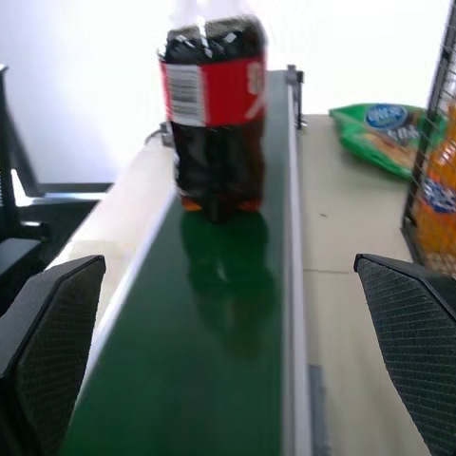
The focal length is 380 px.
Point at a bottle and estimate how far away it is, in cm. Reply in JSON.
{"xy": [212, 59], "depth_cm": 19.9}
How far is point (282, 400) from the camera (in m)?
0.14
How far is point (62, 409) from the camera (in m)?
0.07
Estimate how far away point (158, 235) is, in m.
0.24
